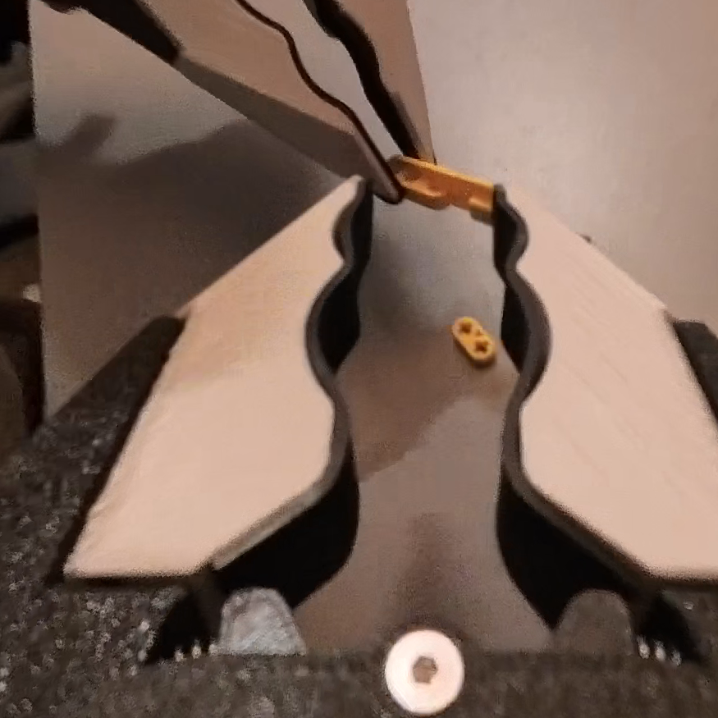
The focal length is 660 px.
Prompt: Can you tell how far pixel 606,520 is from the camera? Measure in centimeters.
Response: about 6.9 cm

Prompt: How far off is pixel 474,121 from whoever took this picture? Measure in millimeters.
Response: about 234 mm

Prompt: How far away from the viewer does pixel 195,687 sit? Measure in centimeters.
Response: about 5.8 cm

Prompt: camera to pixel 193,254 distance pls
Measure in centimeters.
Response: about 24.8 cm

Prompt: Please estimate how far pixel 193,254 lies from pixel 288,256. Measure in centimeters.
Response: about 14.9 cm

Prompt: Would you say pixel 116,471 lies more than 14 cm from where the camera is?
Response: nope

